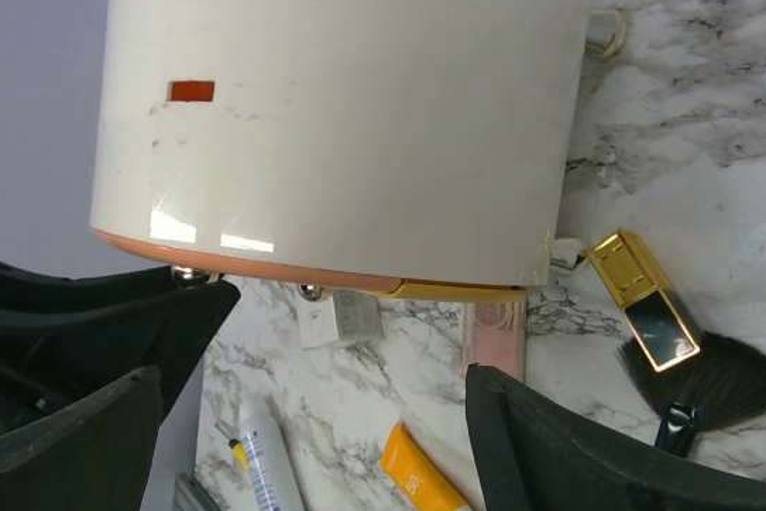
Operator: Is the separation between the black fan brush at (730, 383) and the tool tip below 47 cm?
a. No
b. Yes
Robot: b. Yes
